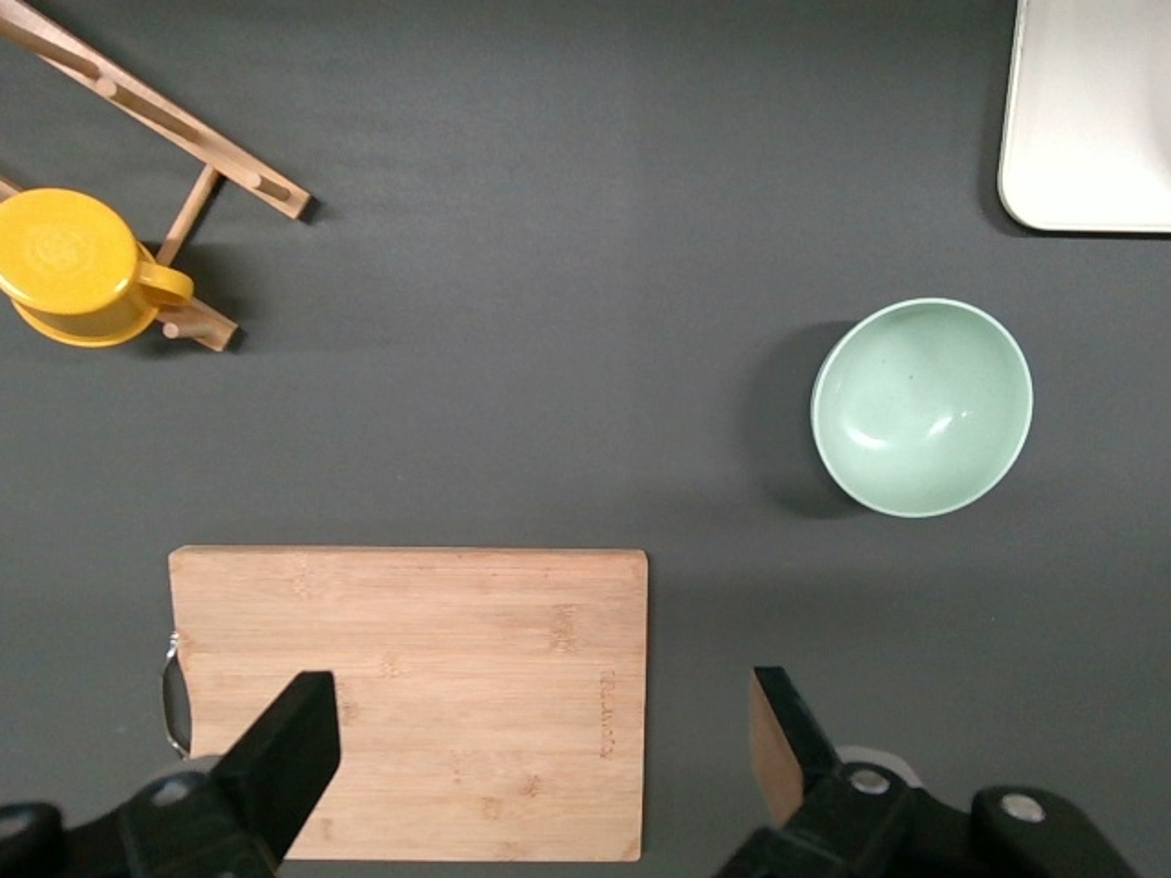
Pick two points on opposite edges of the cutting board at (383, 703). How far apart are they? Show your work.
True size: about 32.4 cm
Edge pixels: (191, 701), (643, 707)
Apparent size = sqrt((643 - 191)^2 + (707 - 701)^2) = 452 px
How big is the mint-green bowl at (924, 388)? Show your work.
True size: about 13.2 cm
Edge pixels: (822, 458), (1023, 357)
Apparent size = sqrt((1023 - 822)^2 + (458 - 357)^2) = 225 px
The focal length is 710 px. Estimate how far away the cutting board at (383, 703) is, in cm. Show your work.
Distance from the camera = focal length * true size / apparent size = 710 * 32.4 / 452 = 50.9 cm
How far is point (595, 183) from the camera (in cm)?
45.7
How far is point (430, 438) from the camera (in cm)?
48.5
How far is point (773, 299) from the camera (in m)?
0.470
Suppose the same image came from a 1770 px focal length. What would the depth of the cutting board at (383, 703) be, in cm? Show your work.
Distance from the camera = focal length * true size / apparent size = 1770 * 32.4 / 452 = 126.9 cm
